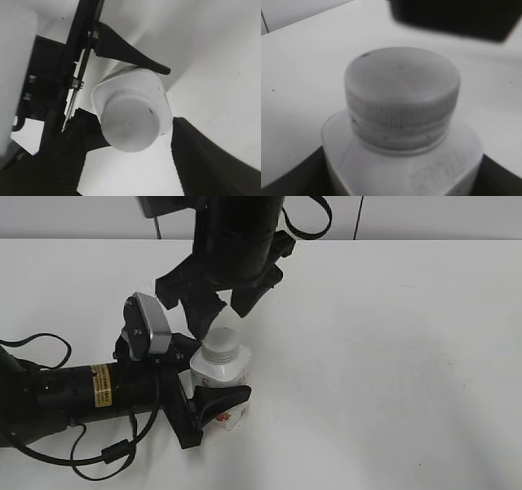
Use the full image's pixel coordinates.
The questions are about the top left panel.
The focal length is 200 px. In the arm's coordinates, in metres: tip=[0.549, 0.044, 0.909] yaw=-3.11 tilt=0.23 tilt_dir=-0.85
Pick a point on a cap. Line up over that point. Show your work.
Cap: at (129, 122)
Going straight down, the gripper lands at: (131, 127)
Offset right in the image: about -0.001 m
Offset up in the image: about 0.003 m
Image right, in the arm's axes = (cos(yaw), sin(yaw)) = (cos(-3.11), sin(-3.11)) = (-1.000, -0.032)
Image up, in the arm's axes = (-sin(yaw), cos(yaw)) = (0.032, -1.000)
Move = offset right * image right + offset up * image up = -0.001 * (-1.000, -0.032) + 0.003 * (0.032, -1.000) = (0.001, -0.003) m
New position = tip + move = (0.549, 0.044) + (0.001, -0.003) = (0.550, 0.041) m
Length of the move = sqrt(0.001^2 + (-0.003)^2) = 0.003 m
Lined up before the move (within 0.02 m)? 0.003 < 0.02, so yes
